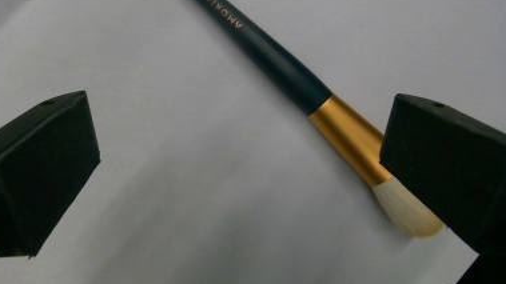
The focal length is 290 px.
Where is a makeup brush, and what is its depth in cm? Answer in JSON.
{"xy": [355, 139], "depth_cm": 14.1}
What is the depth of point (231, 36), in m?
0.156
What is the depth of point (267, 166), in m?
0.149
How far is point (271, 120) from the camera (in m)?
0.152
